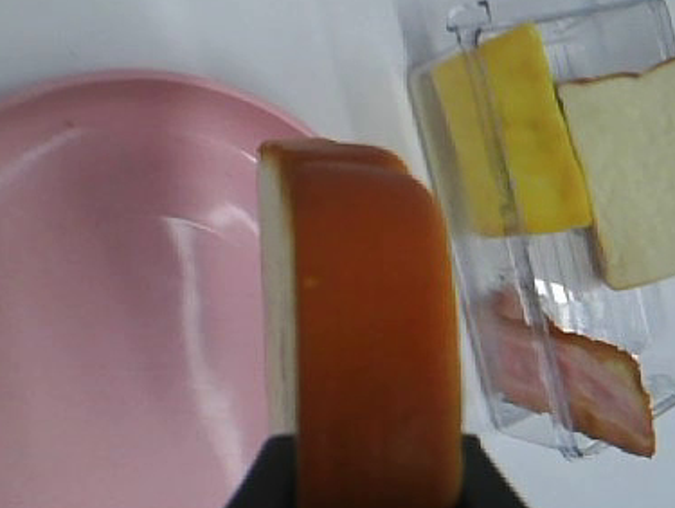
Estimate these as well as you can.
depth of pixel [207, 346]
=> 32.4 centimeters
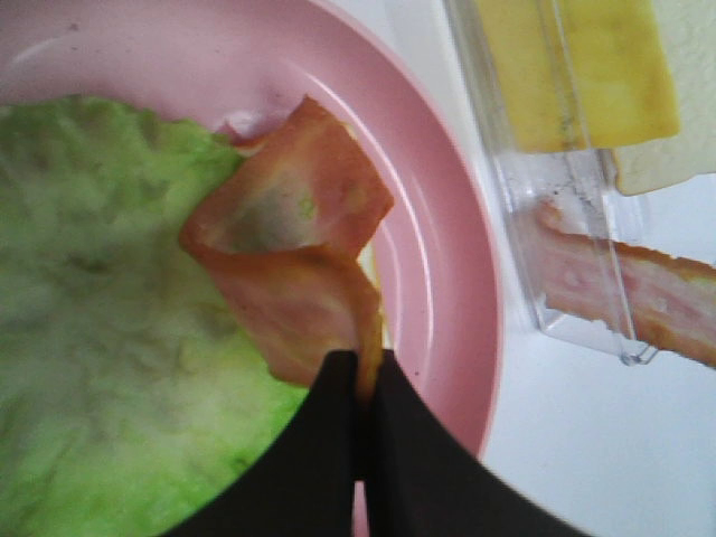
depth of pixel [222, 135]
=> 15.2 centimeters
